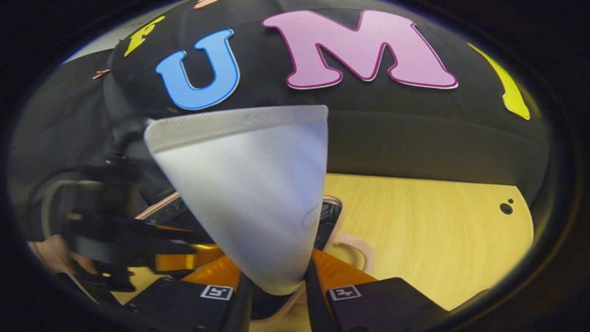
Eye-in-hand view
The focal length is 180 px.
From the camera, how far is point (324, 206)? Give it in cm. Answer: 30.5 centimetres.
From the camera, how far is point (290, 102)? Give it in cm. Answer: 37.3 centimetres.
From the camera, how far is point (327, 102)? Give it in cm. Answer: 34.2 centimetres.
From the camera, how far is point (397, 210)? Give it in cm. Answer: 31.4 centimetres.
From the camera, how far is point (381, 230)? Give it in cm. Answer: 27.4 centimetres.
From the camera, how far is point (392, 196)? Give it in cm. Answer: 35.8 centimetres.
